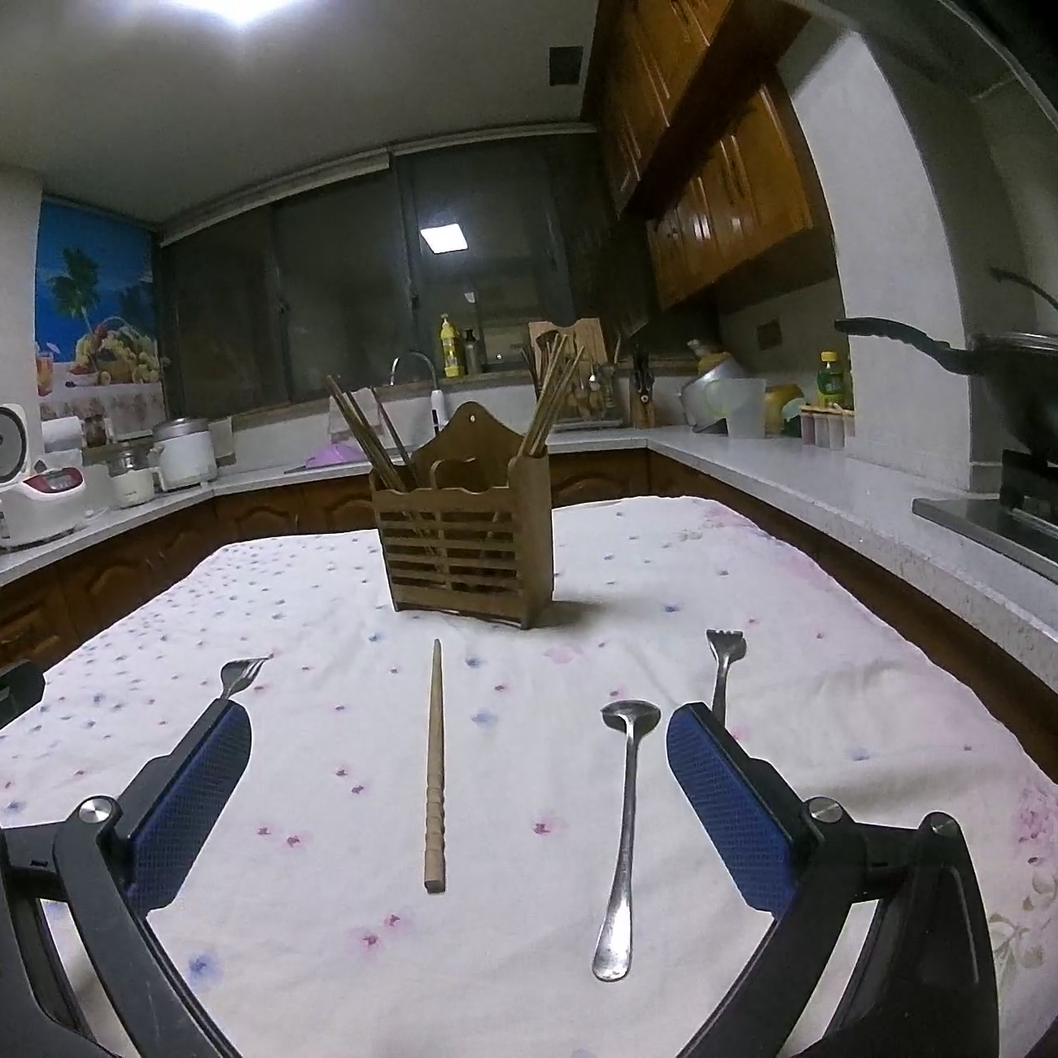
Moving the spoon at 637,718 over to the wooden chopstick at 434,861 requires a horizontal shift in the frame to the left.
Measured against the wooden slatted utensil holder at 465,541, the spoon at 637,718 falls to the right in the image.
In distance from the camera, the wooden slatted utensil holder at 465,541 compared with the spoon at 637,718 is farther.
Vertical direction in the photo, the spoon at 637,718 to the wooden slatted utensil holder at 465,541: up.
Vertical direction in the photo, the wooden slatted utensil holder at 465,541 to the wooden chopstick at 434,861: down.
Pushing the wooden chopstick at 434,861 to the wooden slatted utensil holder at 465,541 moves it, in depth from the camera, farther
